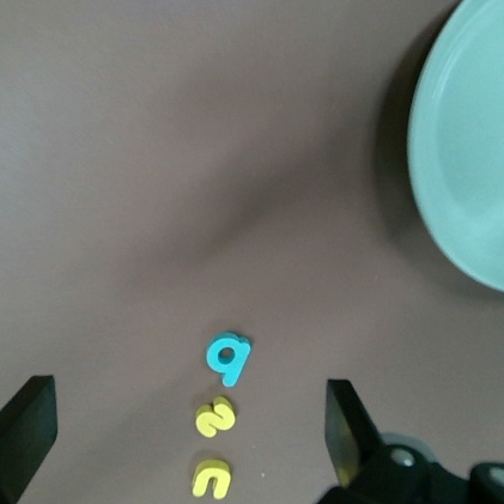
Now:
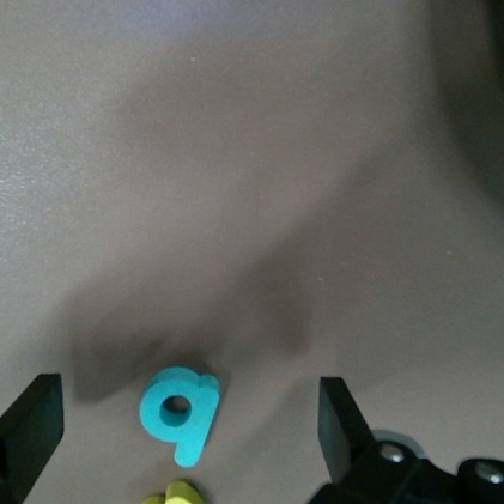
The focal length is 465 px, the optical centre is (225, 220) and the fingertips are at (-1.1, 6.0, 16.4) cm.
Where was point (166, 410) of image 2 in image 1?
[220, 355]
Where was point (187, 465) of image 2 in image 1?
[229, 385]
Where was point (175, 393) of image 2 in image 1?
[227, 346]
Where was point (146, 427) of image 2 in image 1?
[209, 363]
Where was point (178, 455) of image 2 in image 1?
[225, 380]
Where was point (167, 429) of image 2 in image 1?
[220, 365]
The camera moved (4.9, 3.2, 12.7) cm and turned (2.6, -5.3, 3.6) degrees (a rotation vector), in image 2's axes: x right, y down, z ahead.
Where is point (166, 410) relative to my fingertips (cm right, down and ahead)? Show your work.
In image 1: (220, 355)
Lens distortion: small
Corrected for the turn = (220, 355) rotated by (-2.6, 5.3, -3.6) degrees = (273, 378)
Shift in x = 273 - 166 = 107 px
Pixels from centre = 273 - 225 = 48 px
Depth = (focal length × move right - pixels from centre × move ahead) / shift = (465 × 4.9 - 48 × 12.7) / 107 = (2278.5 - 609.6) / 107 = 1668.9 / 107 = 15.6 cm
Right of the camera = (x - centre x) × depth / focal length = (166 - 225) × 15.6 / 465 = -2.0 cm
Down from the camera = (y - centre y) × depth / focal length = (410 - 220) × 15.6 / 465 = 6.4 cm
From the fingertips = (right, down, depth) - fingertips = (-2.0, 6.4, 15.6) - (-1.1, 6.0, 16.4) = (-0.9, 0.4, -0.8) cm
Would the fingertips close on that exact spot? yes
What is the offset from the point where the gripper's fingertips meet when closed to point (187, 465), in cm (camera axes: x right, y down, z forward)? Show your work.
In image 1: (229, 385)
Lens distortion: small
Corrected for the turn = (229, 385) rotated by (-2.6, 5.3, -3.6) degrees = (284, 408)
Shift in x = 284 - 187 = 97 px
Pixels from centre = 284 - 225 = 59 px
Depth = (focal length × move right - pixels from centre × move ahead) / shift = (465 × 4.9 - 59 × 12.7) / 97 = (2278.5 - 749.3) / 97 = 1529.2 / 97 = 15.8 cm
Right of the camera = (x - centre x) × depth / focal length = (187 - 225) × 15.8 / 465 = -1.3 cm
Down from the camera = (y - centre y) × depth / focal length = (465 - 220) × 15.8 / 465 = 8.3 cm
From the fingertips = (right, down, depth) - fingertips = (-1.3, 8.3, 15.8) - (-1.1, 6.0, 16.4) = (-0.2, 2.3, -0.6) cm
Would the fingertips close on that exact spot? no
